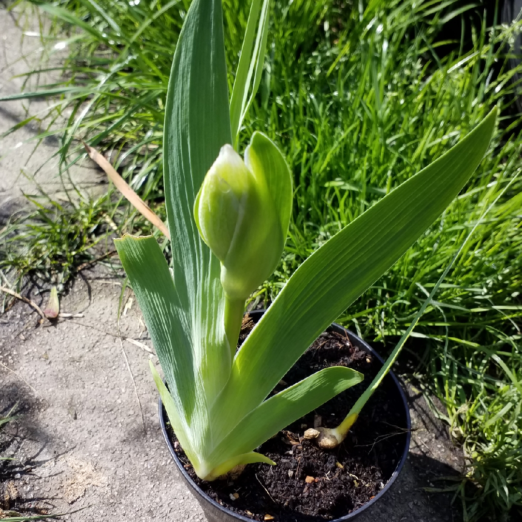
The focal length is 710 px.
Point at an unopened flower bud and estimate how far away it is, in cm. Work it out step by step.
Position in the image: (246, 214)
Opposite edges: (238, 298), (255, 132)
Apparent span = √((255 − 238)² + (298 − 132)²) = 167 px
Actual span ≈ 6.2 cm
Distance from the camera = focal length × actual span ÷ apparent span = 710 × 6.2 ÷ 167 = 26.4 cm
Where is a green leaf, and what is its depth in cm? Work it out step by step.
Position in the image: (345, 272)
Opposite edges: (212, 416), (494, 110)
Apparent span = √((494 − 212)² + (416 − 110)²) = 416 px
Actual span ≈ 17.3 cm
Distance from the camera = focal length × actual span ÷ apparent span = 710 × 17.3 ÷ 416 = 29.5 cm
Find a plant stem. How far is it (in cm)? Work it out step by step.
Position in the image: (233, 321)
Opposite edges: (232, 359), (234, 299)
Apparent span = √((234 − 232)² + (359 − 299)²) = 60 px
Actual span ≈ 2.7 cm
Distance from the camera = focal length × actual span ÷ apparent span = 710 × 2.7 ÷ 60 = 32.0 cm
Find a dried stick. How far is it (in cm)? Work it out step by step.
Position in the image: (126, 190)
Opposite edges: (83, 143), (169, 238)
Apparent span = √((169 − 83)² + (238 − 143)²) = 128 px
Actual span ≈ 7.9 cm
Distance from the camera = focal length × actual span ÷ apparent span = 710 × 7.9 ÷ 128 = 43.8 cm
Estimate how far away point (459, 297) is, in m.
0.50
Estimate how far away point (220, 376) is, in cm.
32.2
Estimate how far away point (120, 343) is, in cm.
52.8
